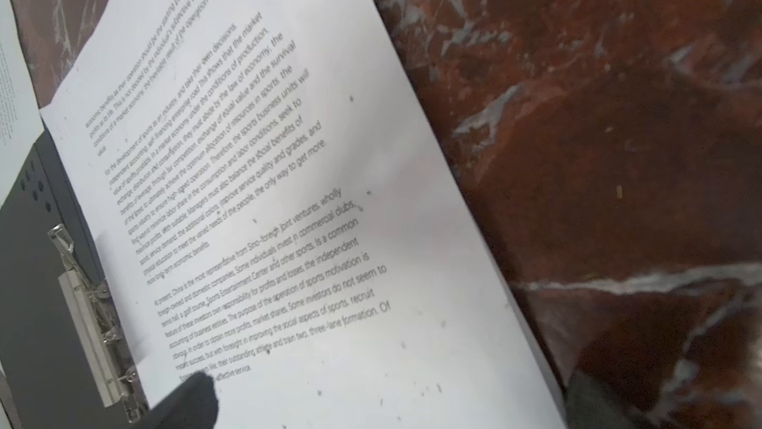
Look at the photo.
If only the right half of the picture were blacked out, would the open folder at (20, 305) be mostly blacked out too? No
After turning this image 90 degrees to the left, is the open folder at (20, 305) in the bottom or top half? Bottom
